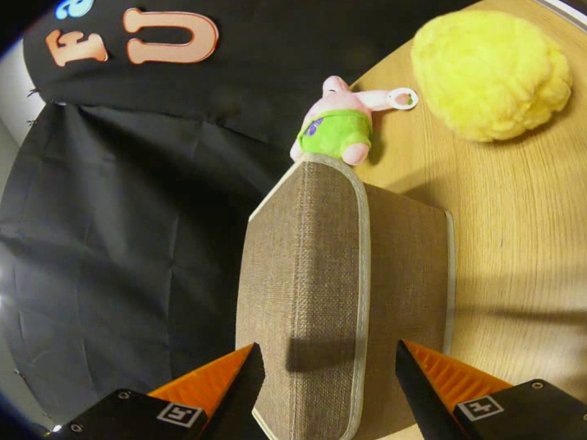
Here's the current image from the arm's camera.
Input: Which is closer to where the photo was taken from, the point at <433, 201> or the point at <477, 309>? Use a full sentence.
Output: In this photo, of the point at <433, 201> and the point at <477, 309>, the one closer to the camera is the point at <477, 309>.
Input: Any idea how far the point at <477, 309> is from the point at <474, 292>? A rough figure will do. Use a full sentence.
Output: The point at <477, 309> and the point at <474, 292> sit about 2 centimetres from each other.
Input: From where this photo was taken, how far away is the point at <296, 71>? A rough figure will do. Use a full sentence.
Output: The distance between the camera and the point at <296, 71> comes out to 68 centimetres.
Input: What's the camera's distance to the point at <484, 64>? A rough figure will do. Use a full sentence.
Output: The depth of the point at <484, 64> is 14 centimetres.
Input: am i right that the point at <300, 428> is further from camera than the point at <508, 337>
Output: Nope
Input: From where this photo was taken, how far away is the point at <474, 292>? A rough figure will do. Use a full sentence.
Output: From the lens, the point at <474, 292> is about 21 centimetres away.
